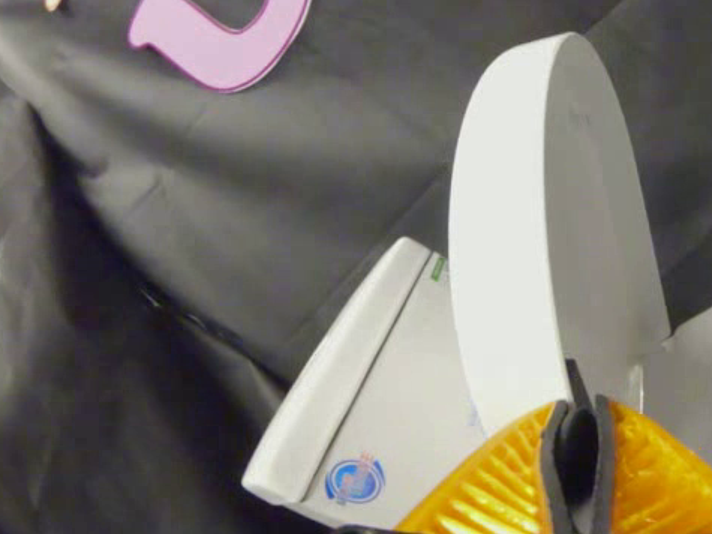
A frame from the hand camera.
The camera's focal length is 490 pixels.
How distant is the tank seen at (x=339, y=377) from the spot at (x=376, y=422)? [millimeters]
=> 48 millimeters.
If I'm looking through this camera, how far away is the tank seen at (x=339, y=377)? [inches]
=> 15.0 inches.
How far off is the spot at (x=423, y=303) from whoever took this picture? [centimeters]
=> 46.9 centimeters.
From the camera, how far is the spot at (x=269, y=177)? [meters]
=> 0.737 meters.
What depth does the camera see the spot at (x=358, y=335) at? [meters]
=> 0.414 meters.
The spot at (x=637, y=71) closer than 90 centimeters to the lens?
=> Yes.
